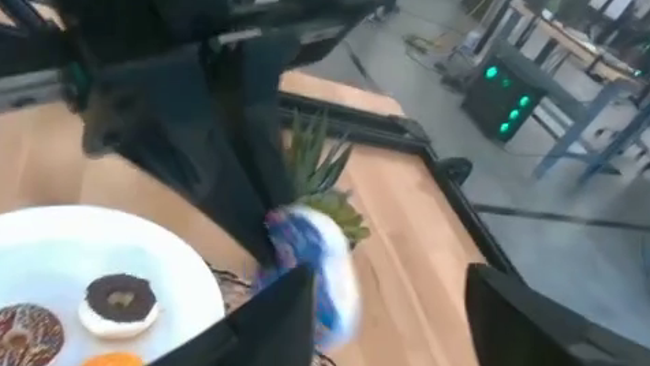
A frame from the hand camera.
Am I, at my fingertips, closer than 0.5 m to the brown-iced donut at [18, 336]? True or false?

true

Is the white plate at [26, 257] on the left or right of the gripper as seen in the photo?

Left, no doubt.

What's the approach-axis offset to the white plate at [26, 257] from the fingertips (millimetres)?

It's 190 mm.

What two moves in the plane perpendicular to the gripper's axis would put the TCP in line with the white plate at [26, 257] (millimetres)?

Move 241 mm left and 83 mm down.

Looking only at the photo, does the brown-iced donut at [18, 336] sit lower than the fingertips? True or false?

True.

